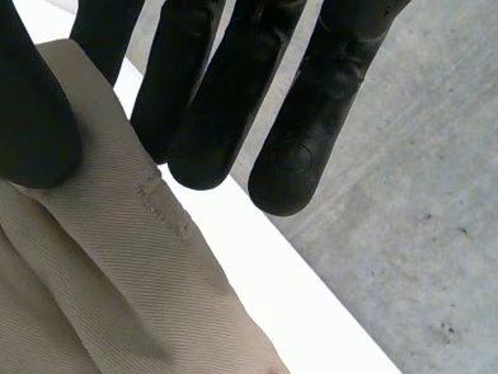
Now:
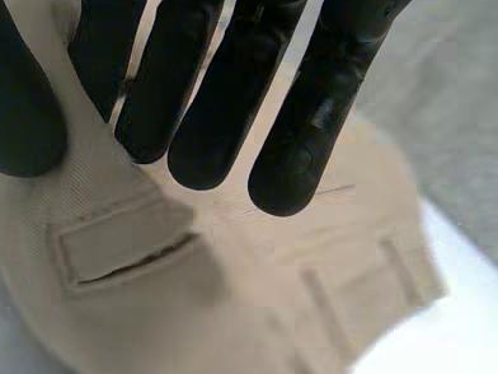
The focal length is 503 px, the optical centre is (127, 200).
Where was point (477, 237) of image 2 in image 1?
[402, 361]
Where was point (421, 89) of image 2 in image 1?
[349, 212]
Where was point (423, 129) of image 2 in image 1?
[352, 250]
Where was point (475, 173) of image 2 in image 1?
[399, 298]
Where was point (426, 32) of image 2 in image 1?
[353, 160]
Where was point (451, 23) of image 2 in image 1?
[375, 154]
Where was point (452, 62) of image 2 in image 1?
[376, 190]
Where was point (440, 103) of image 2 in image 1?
[366, 227]
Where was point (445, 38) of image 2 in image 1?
[369, 167]
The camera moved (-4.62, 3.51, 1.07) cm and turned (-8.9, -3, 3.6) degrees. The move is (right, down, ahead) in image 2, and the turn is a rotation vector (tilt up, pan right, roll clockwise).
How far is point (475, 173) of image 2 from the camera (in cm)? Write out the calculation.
Same point in image 1: (399, 298)
Lens distortion: too large to triangulate
Depth ≈ 59.8 cm
